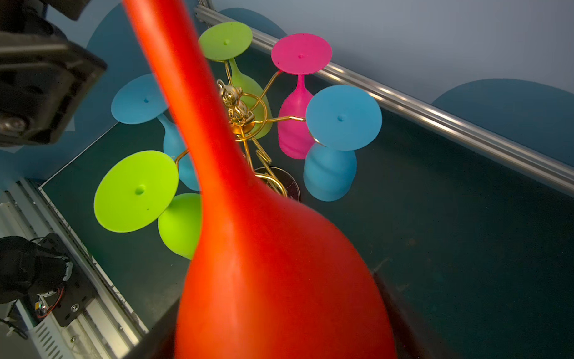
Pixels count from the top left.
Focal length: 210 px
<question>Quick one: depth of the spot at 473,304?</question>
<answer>I'd say 0.410 m.</answer>
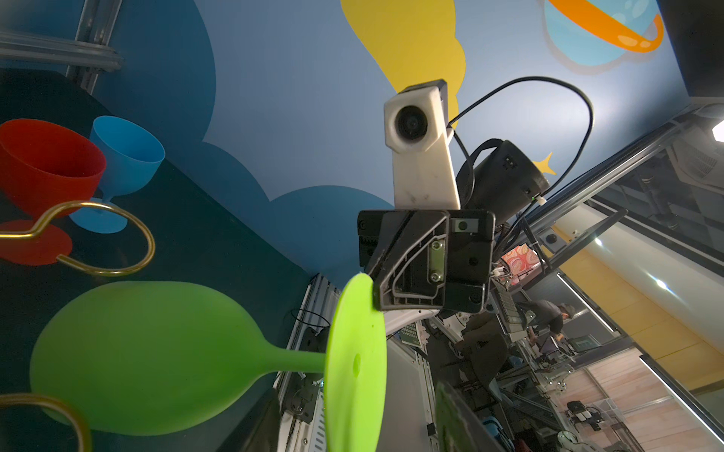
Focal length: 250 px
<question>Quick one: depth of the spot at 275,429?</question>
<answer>I'd say 0.083 m.</answer>
